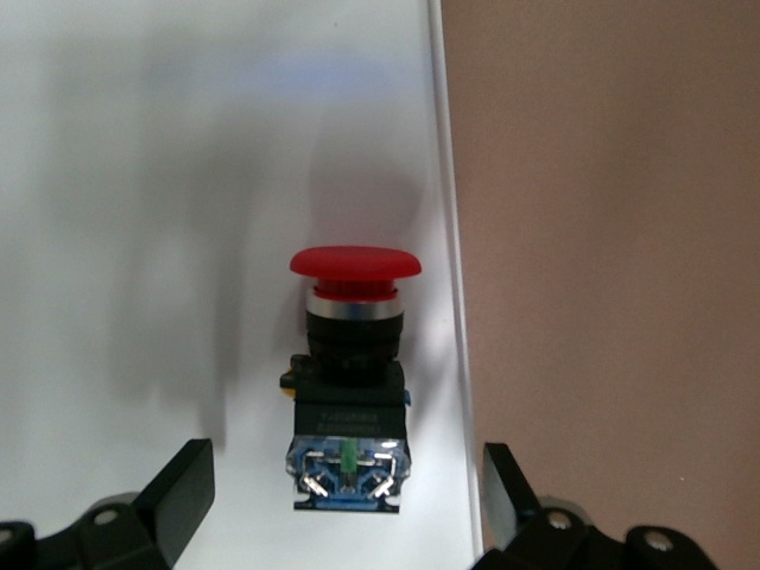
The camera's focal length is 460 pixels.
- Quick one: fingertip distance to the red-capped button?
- I'd put it at 3.9 cm.
